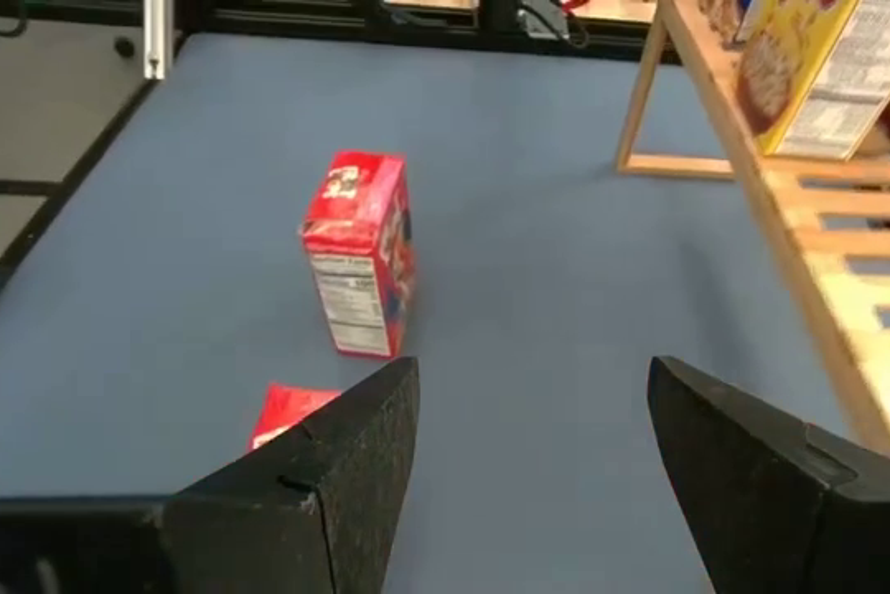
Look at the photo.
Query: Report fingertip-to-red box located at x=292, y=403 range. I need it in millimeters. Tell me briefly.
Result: Around 140 mm to the red box located at x=292, y=403.
